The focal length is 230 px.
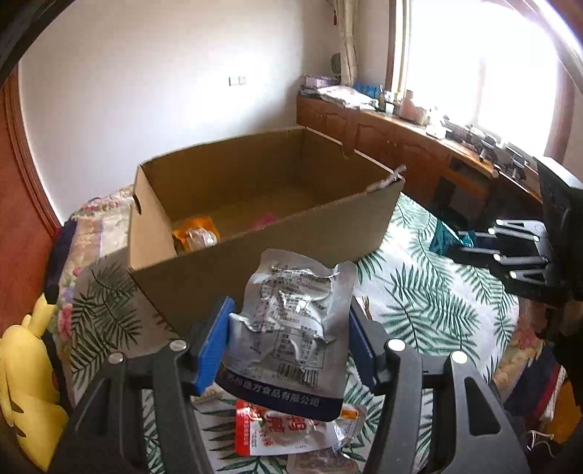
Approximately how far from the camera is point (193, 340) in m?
0.079

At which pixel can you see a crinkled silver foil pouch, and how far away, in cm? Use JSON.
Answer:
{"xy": [290, 329], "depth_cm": 9.5}

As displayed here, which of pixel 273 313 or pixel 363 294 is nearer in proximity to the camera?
pixel 273 313

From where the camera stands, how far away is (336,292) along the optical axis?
112mm

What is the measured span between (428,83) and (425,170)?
0.891m

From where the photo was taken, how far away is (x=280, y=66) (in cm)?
167.8

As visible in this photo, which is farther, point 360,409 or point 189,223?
point 189,223

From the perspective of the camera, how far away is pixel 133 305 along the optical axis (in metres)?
0.242

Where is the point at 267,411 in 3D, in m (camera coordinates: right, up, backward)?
(-0.022, -0.162, -0.163)

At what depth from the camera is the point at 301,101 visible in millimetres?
1938

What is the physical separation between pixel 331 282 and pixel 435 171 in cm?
137.9

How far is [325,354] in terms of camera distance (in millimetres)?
90

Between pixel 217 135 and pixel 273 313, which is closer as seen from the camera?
pixel 273 313

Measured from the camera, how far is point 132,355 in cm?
19.1

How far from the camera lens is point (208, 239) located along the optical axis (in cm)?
31.6

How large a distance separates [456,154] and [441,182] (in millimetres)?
216

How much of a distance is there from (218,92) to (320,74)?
42.88 inches

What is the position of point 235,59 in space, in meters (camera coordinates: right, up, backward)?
(-0.466, 1.518, -1.448)
